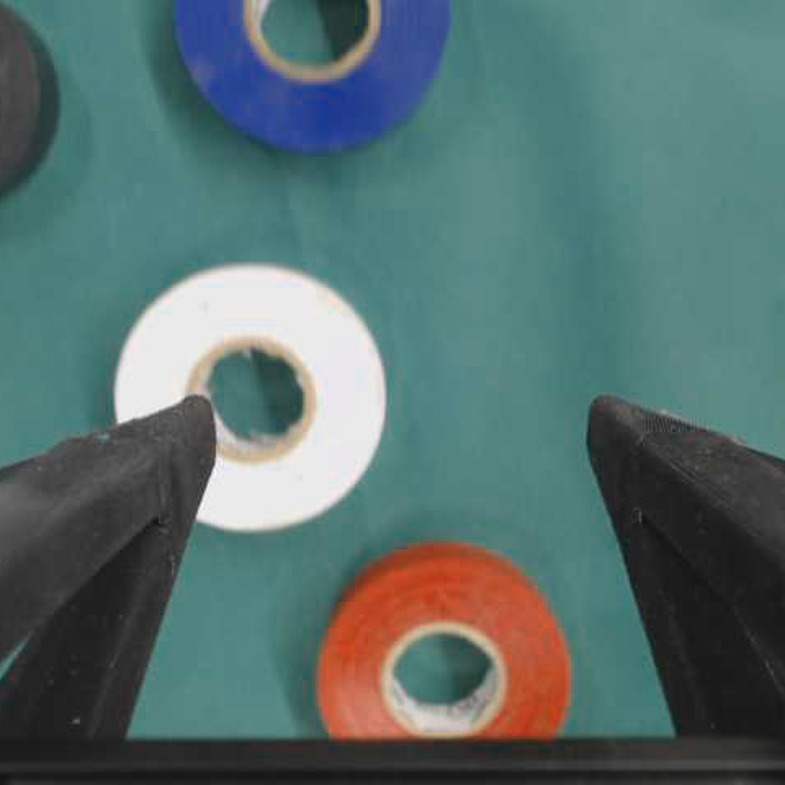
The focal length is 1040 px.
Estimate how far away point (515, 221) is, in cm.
31.2
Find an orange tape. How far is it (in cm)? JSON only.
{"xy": [427, 589], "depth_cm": 30.6}
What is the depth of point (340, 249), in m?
0.312
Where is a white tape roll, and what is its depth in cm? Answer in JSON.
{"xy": [270, 483], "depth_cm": 30.1}
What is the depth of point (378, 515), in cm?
32.2
